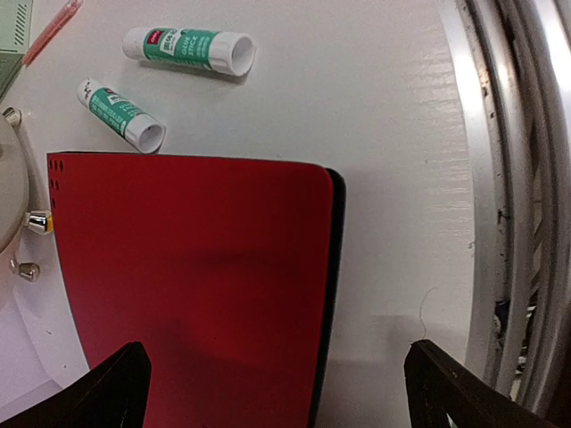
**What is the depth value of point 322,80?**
About 4.7 in

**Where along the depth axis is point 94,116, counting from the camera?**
About 7.5 in

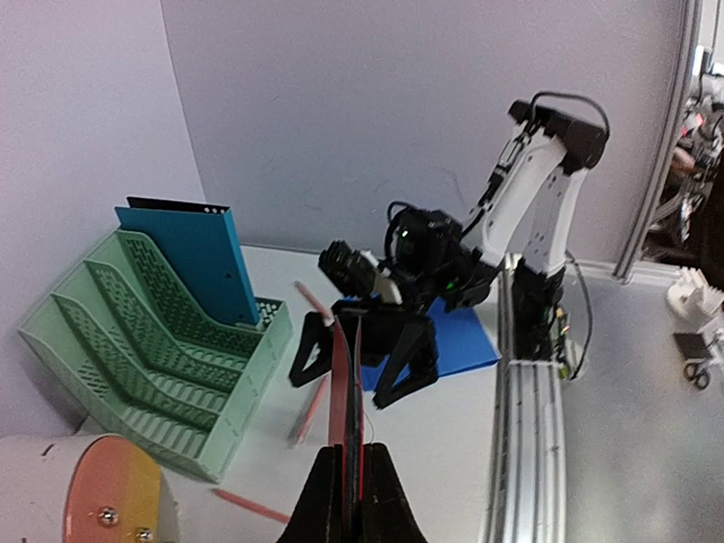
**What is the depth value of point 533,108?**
About 16.4 in

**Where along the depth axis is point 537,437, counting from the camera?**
About 20.0 in

